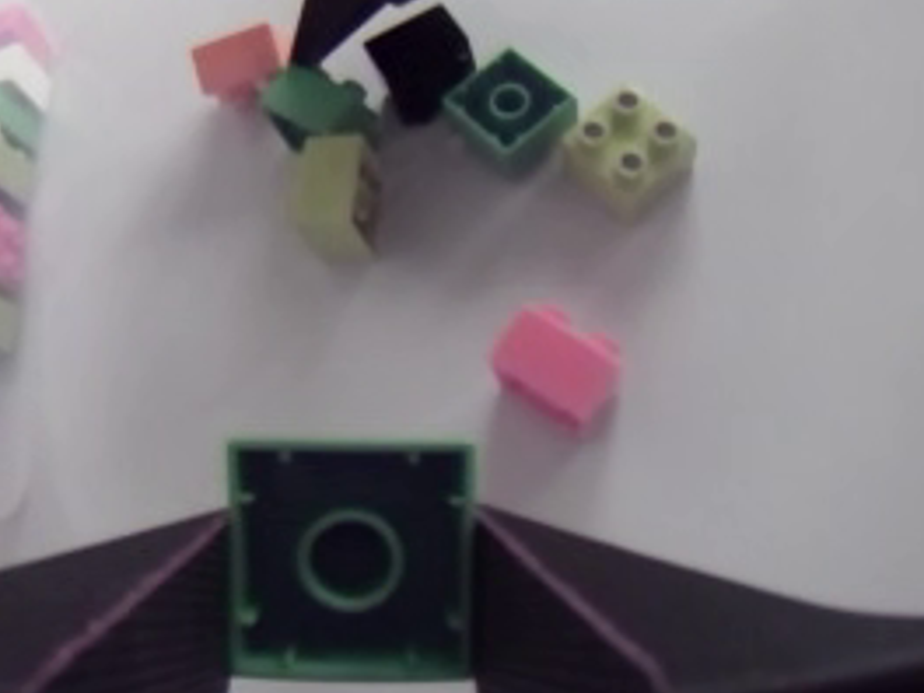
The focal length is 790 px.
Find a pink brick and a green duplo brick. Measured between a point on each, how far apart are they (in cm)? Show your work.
Pink brick: pixel (558, 362), depth ≈ 20.4 cm
Green duplo brick: pixel (316, 106), depth ≈ 25.4 cm
Gap in the image plane ≈ 10.4 cm
Depth gap = 25.4 - 20.4 = 5.0 cm
Distance = √(gap in the image plane² + depth gap²) = √(10.4² + 5.0²) = 11.5 cm
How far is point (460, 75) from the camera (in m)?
0.258
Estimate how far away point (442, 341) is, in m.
0.248
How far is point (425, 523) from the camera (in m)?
0.098
